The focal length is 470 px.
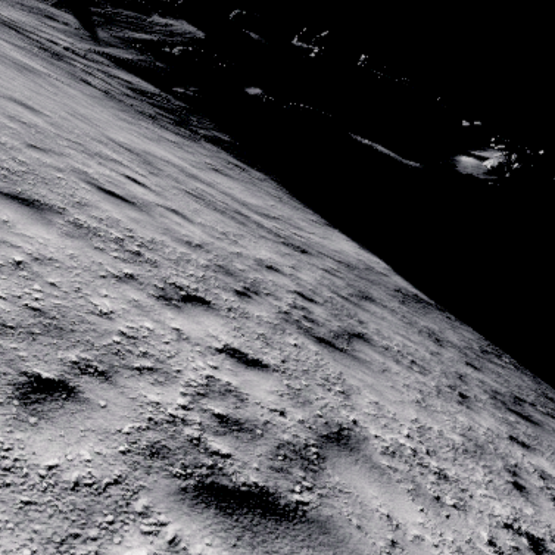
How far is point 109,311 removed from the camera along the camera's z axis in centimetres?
392

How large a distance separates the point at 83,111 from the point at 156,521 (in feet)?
44.6

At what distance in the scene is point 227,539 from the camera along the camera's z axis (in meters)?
2.56

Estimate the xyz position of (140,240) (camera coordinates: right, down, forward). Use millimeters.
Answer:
(-1868, -507, 6146)

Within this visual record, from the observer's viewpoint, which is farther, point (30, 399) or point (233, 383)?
point (233, 383)

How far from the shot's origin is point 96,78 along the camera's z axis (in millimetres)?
20135

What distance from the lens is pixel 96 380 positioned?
3.01m

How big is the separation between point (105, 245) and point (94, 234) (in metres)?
0.23

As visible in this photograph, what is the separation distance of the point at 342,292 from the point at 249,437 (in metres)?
8.21

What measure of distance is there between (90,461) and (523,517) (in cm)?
495

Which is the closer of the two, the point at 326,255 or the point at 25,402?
the point at 25,402

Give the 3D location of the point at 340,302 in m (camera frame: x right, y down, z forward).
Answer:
(1.27, 0.49, 10.32)

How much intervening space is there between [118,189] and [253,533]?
21.4 ft

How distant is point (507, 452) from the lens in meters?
7.45

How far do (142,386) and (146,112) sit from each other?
1885 cm

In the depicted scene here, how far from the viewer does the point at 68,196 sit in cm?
599

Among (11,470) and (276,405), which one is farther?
(276,405)

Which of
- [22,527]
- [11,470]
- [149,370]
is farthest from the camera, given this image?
[149,370]

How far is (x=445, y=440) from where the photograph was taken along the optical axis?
6.27 metres

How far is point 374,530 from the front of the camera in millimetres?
3522

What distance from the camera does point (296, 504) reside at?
3.22 metres

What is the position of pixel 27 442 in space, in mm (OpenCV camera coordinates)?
(-1242, 809, 2253)

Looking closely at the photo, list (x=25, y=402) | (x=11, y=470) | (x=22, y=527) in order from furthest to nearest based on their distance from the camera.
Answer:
(x=25, y=402) > (x=11, y=470) > (x=22, y=527)
